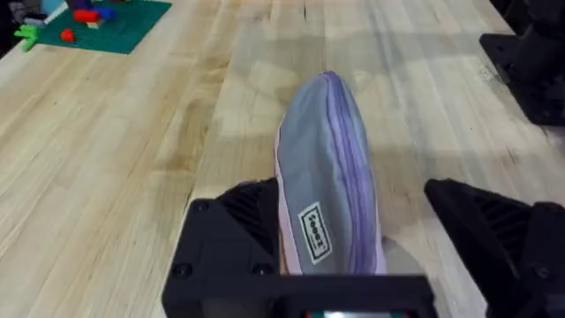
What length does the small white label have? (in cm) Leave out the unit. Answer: 3.7
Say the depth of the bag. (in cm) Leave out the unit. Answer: 21.1
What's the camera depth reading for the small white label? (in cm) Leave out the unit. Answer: 21.9
